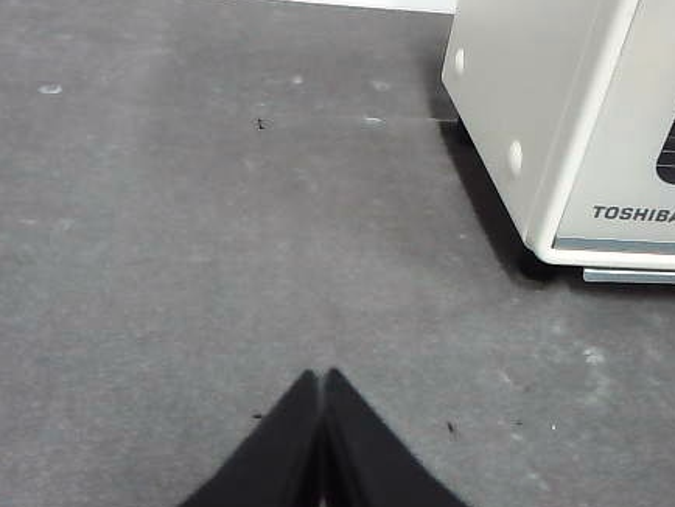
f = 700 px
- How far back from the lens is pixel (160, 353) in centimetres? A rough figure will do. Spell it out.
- Twenty-nine centimetres
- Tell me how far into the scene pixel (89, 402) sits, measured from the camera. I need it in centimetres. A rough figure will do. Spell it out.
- Twenty-seven centimetres
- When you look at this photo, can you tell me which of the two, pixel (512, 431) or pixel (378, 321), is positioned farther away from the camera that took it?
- Pixel (378, 321)
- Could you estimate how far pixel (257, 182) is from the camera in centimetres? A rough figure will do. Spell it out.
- Forty-one centimetres
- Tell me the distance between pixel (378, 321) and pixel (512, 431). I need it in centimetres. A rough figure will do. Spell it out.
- Eight centimetres
